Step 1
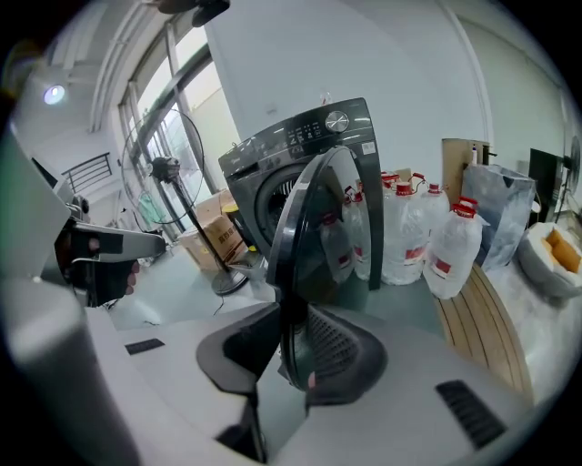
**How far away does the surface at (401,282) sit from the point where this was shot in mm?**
about 613 mm

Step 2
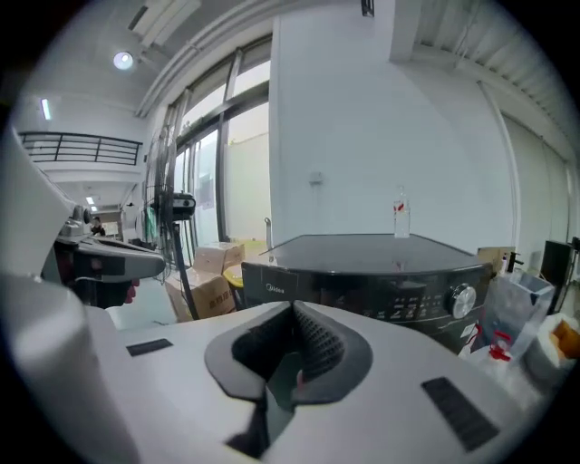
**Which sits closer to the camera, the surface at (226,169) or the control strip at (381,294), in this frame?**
the control strip at (381,294)

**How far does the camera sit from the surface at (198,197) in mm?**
about 1981 mm

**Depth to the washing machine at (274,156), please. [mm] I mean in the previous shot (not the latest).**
about 438 mm

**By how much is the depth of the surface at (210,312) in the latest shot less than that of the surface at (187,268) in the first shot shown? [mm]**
673 mm

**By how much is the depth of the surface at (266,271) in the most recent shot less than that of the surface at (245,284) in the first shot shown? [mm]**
815 mm

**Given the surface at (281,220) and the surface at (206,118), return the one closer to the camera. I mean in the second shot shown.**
the surface at (281,220)

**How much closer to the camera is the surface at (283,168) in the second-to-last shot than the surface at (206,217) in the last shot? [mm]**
1482 mm

